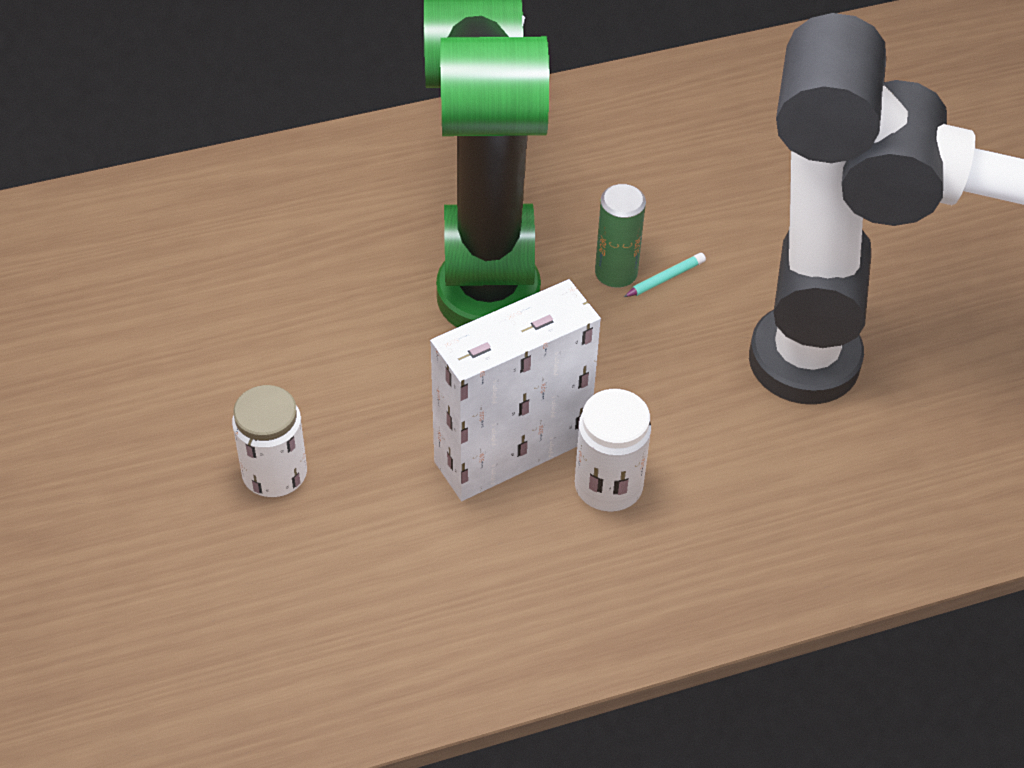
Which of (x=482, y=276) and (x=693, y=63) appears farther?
(x=693, y=63)

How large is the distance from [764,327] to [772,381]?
0.240 ft

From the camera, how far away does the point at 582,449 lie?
1860 mm

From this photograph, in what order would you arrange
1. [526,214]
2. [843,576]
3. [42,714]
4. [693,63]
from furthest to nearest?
[693,63]
[526,214]
[843,576]
[42,714]

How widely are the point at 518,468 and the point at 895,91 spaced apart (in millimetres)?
577

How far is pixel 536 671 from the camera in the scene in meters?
1.800

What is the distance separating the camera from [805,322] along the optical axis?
1.921m

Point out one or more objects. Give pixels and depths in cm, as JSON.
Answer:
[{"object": "box", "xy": [512, 388], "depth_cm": 181.7}]

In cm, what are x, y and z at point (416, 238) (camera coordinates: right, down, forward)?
(-12.0, -18.2, 217.0)

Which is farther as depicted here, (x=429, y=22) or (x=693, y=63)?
(x=693, y=63)

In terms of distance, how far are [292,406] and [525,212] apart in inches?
14.45

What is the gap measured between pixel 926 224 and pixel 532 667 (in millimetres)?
813

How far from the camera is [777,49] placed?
94.44 inches

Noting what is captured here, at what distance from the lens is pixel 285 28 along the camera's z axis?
12.154ft

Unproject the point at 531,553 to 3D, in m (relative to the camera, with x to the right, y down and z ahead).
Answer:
(0.021, 0.185, 1.888)

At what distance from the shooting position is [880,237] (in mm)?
2185

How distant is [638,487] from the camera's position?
1.905 metres

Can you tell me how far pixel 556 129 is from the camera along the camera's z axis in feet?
7.526
